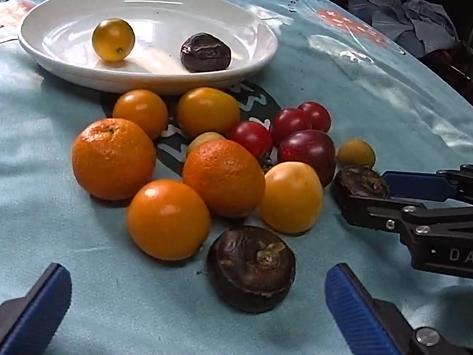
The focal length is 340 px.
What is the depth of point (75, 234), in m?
0.164
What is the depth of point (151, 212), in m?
0.148
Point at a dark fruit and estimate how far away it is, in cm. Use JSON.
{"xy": [250, 265], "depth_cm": 14.4}
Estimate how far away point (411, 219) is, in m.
0.142
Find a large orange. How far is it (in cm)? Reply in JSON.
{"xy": [222, 172], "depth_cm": 16.2}
